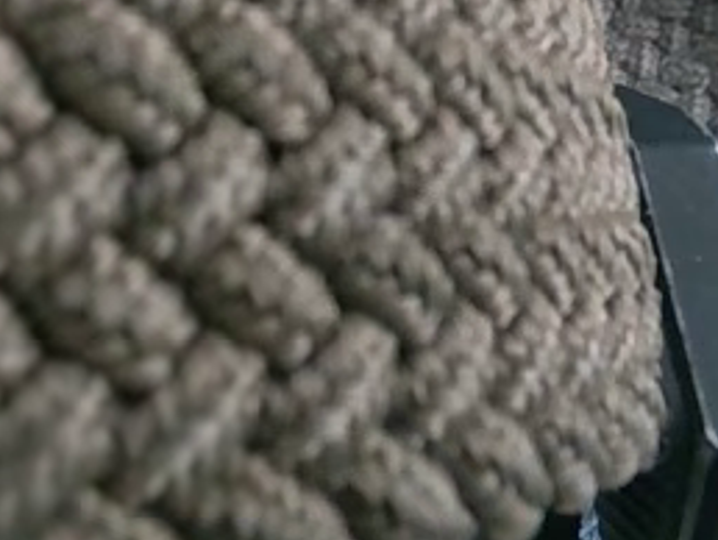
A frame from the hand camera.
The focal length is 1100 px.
point-to-point distance the braided belt located at [101, 146]–point [705, 221]: 1.6 inches.
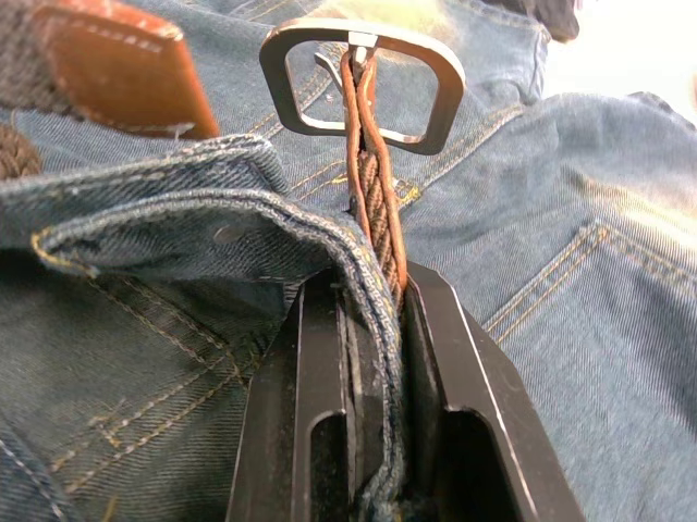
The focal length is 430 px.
point-to-point distance point [74, 138]–the buckle located at [362, 40]: 5.6 inches.
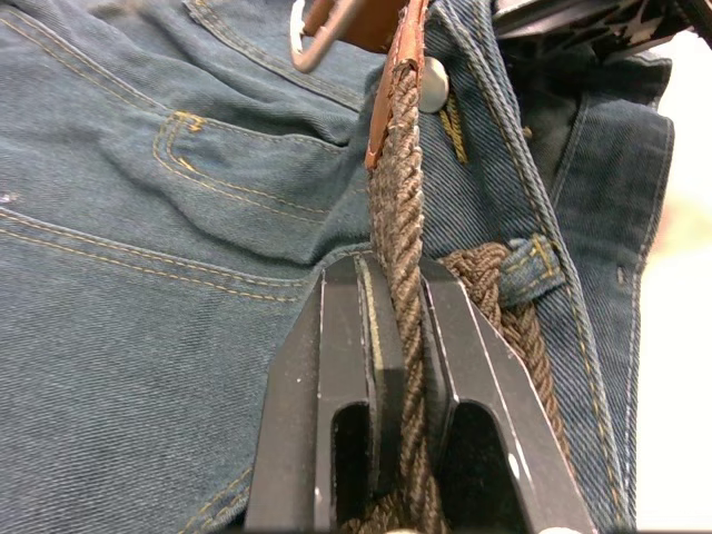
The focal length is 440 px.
point-to-point distance the braided belt located at [399, 213]–point [73, 125]: 7.5 inches.
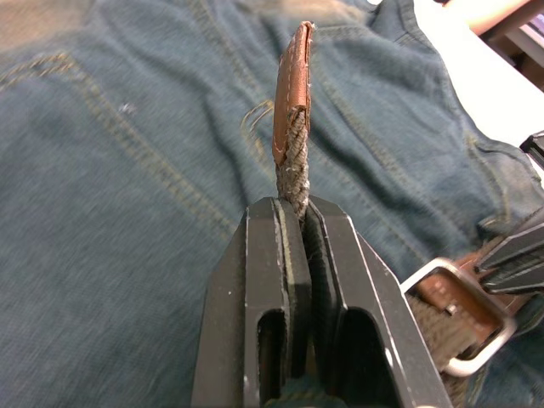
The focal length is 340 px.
point-to-point distance the buckle located at [460, 319]–the braided belt located at [294, 158]: 4.2 inches.
